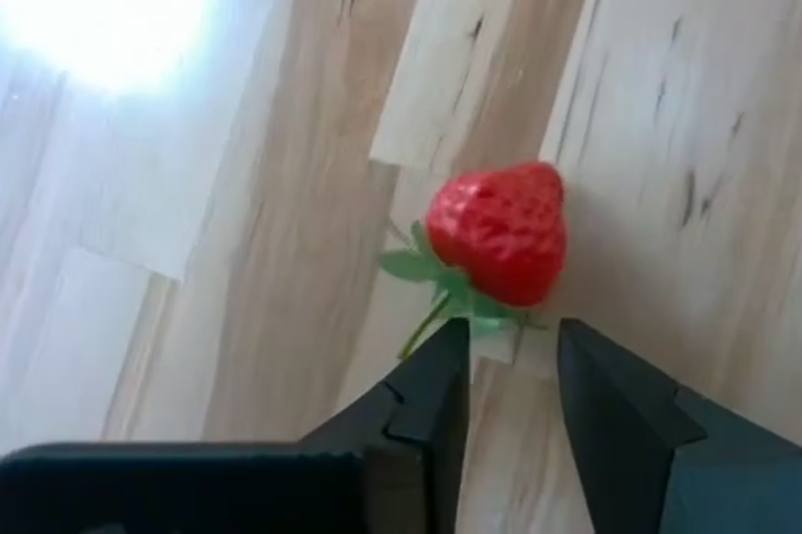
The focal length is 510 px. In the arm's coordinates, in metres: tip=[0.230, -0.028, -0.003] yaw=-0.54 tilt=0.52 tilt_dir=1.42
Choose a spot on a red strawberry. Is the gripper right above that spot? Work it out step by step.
Red strawberry: at (498, 232)
Where the gripper would land: (525, 345)
Gap right in the picture ~ -0.002 m
Gap up in the picture ~ 0.021 m
Picture right, in the arm's axes = (cos(yaw), sin(yaw)) = (cos(-0.54), sin(-0.54)) = (0.858, -0.514)
Picture up, in the arm's axes = (-sin(yaw), cos(yaw)) = (0.514, 0.858)
Move = gap right * picture right + gap up * picture up = -0.002 * (0.858, -0.514) + 0.021 * (0.514, 0.858) = (0.009, 0.019) m
Goal = tip + move = (0.230, -0.028) + (0.009, 0.019) = (0.239, -0.009) m
Distance to move = sqrt(0.009**2 + 0.019**2) = 0.021 m
Lined up (within 0.02 m)? 0.021 >= 0.02, so no
